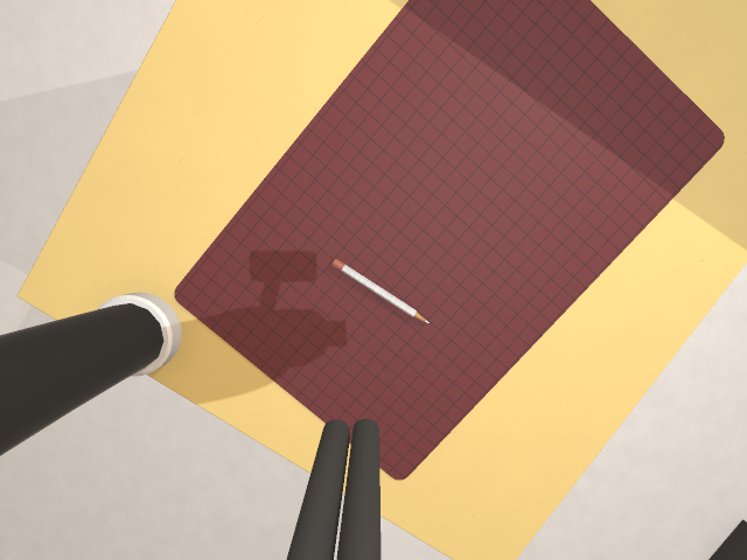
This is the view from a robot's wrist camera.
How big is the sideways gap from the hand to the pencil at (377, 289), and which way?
right: 0.009 metres
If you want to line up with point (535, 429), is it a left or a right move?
right
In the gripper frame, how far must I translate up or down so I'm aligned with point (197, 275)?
up: 0.022 metres
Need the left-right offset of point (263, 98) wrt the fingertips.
left: 0.111 metres
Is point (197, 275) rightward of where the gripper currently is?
no
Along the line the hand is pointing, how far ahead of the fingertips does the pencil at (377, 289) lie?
roughly 0.274 metres
